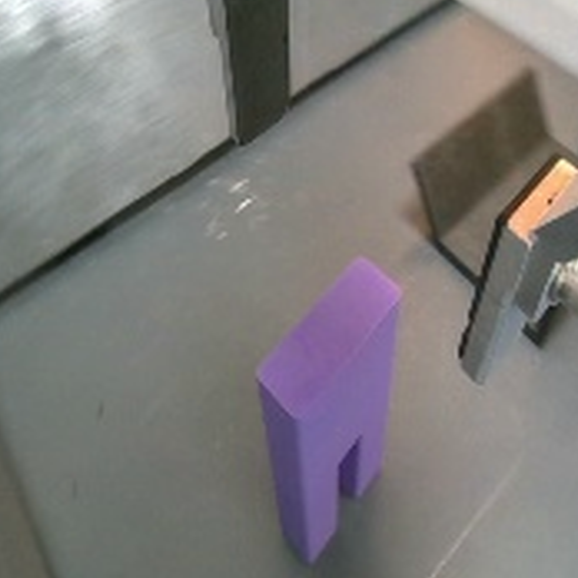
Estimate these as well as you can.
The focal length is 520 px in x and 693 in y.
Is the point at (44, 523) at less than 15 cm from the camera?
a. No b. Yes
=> a
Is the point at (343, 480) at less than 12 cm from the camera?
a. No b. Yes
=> a
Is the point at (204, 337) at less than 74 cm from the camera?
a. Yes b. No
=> a
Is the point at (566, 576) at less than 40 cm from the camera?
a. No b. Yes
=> b
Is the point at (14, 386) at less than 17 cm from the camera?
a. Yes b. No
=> b
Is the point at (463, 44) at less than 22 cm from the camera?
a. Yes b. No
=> b
